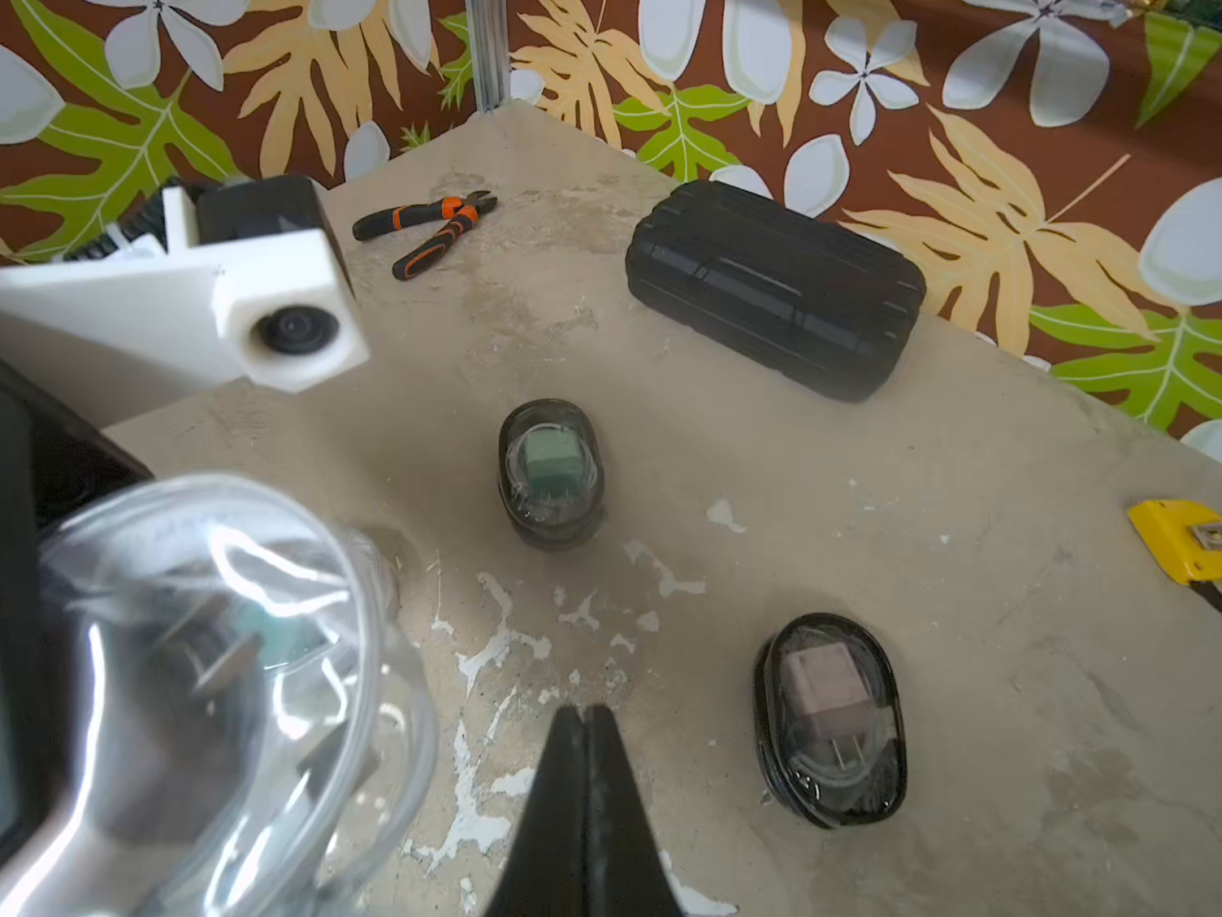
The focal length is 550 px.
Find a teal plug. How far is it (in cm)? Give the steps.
Location: (548, 473)
Edge pixels: (554, 426), (554, 500)
Apparent size = 500 - 426 = 74 px
Physical size ≈ 5.5 cm
Distance from the camera = focal length × physical size / apparent size = 550 × 5.5 / 74 = 40.9 cm
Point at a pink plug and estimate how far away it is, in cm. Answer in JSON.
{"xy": [827, 719], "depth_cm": 31.0}
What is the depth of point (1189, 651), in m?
0.37
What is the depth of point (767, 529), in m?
0.41
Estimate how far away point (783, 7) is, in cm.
50.5
